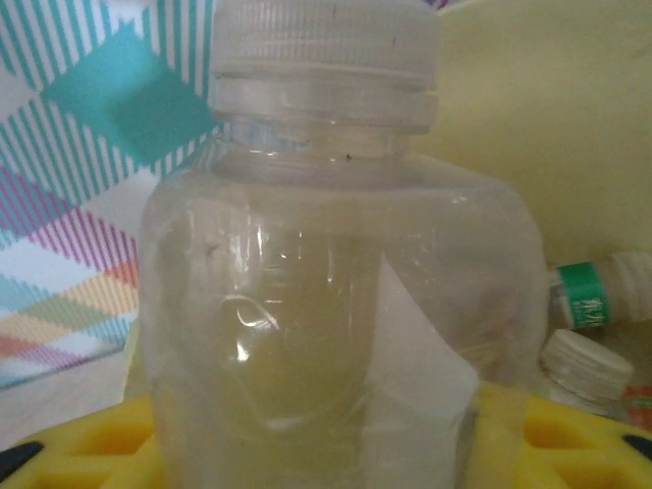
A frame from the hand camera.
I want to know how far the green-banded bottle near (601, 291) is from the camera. 0.228 meters.
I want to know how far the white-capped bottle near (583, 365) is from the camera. 0.213 meters.
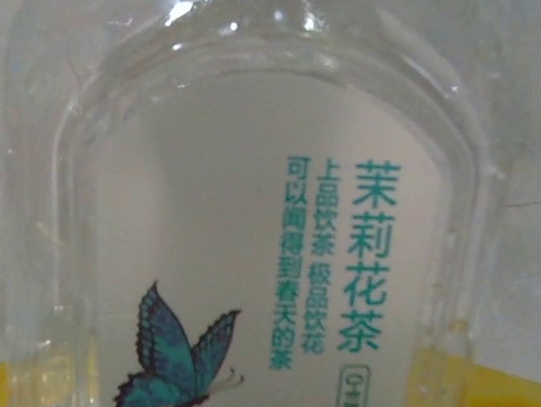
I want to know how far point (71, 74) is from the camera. 0.092 meters.
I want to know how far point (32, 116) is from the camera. 0.093 meters.
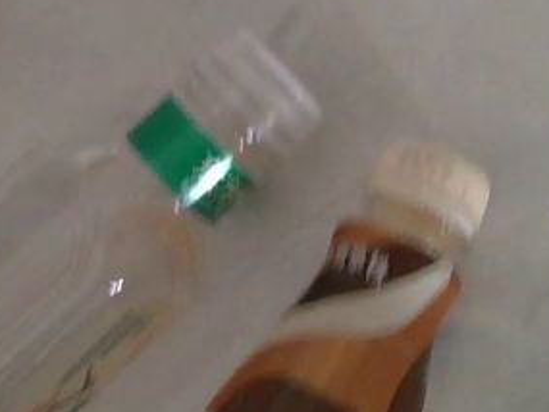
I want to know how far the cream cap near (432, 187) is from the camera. 0.208 meters.
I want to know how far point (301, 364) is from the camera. 0.191 meters.
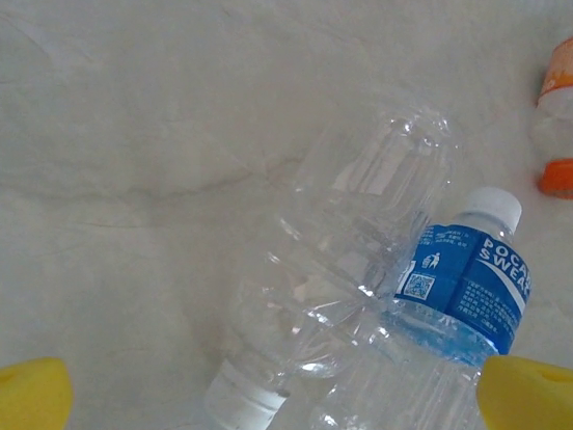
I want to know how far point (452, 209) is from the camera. 0.268 meters.
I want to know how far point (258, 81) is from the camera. 0.230 meters.
